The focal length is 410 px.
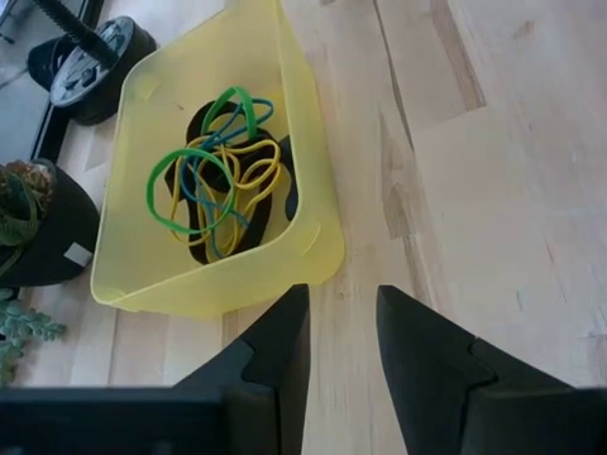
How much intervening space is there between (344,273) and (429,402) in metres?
0.150

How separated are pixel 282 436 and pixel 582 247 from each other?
6.56 inches

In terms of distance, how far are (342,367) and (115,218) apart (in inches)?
6.06

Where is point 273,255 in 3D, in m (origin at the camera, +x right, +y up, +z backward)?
(-0.013, -0.012, -0.175)

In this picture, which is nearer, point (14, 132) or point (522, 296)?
point (522, 296)

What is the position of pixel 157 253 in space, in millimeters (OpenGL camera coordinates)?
(-89, -16, -251)

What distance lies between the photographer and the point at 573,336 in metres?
0.161

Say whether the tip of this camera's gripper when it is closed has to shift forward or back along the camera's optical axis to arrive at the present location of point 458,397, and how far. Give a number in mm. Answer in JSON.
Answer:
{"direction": "back", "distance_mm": 49}

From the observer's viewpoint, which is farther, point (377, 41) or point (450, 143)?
point (377, 41)

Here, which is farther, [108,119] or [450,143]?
[108,119]

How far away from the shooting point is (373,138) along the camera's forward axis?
0.250 m

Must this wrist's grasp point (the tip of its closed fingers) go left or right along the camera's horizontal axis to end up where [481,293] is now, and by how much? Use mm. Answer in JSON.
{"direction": "right", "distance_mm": 70}

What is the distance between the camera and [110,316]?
29.5 cm

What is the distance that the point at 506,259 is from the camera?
0.185m

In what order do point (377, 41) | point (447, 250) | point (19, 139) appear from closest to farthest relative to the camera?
point (447, 250) → point (377, 41) → point (19, 139)

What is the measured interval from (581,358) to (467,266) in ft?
0.188

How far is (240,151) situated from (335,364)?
0.146m

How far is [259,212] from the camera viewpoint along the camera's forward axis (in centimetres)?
25.2

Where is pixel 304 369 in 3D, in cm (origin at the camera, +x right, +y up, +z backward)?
(0.0, -2.9, -8.4)

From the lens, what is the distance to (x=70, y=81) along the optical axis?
16.99 inches

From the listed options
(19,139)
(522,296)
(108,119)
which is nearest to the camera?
(522,296)

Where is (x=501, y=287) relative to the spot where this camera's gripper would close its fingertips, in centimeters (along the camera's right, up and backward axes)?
(7.7, -0.7, -7.2)

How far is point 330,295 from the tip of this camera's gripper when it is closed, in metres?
0.112

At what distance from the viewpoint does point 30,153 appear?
43.0 centimetres

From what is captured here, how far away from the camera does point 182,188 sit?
10.62 inches

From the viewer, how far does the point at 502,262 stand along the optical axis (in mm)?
185
